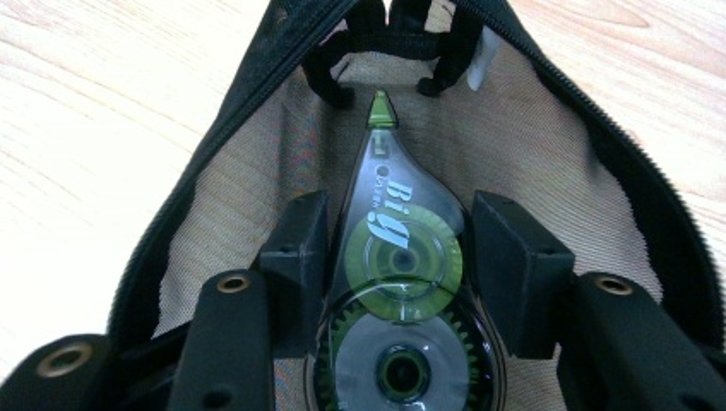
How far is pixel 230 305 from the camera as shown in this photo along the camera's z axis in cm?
6.2

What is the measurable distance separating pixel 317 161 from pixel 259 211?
0.104 ft

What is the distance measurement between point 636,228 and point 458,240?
0.351ft

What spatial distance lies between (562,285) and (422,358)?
0.031m

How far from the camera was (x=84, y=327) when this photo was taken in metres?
0.138

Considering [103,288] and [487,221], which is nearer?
[487,221]

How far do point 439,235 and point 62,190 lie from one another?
0.524 feet

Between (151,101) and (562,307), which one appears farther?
(151,101)

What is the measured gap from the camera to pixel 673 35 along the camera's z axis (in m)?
0.176

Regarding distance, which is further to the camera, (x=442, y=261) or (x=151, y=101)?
(x=151, y=101)

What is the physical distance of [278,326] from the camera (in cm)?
7.3

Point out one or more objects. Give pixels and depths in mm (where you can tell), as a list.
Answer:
- black zip pouch [214, 161]
- correction tape dispenser [394, 283]: 81 mm

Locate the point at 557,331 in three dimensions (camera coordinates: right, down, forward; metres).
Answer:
(0.038, 0.025, 0.073)

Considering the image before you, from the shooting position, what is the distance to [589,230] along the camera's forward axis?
5.80 inches

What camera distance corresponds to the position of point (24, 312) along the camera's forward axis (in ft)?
0.459

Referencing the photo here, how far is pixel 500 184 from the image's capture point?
15.4 centimetres

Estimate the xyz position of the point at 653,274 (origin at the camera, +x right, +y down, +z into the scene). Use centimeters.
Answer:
(11.2, 2.7, 14.2)

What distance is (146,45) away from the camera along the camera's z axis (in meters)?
0.177
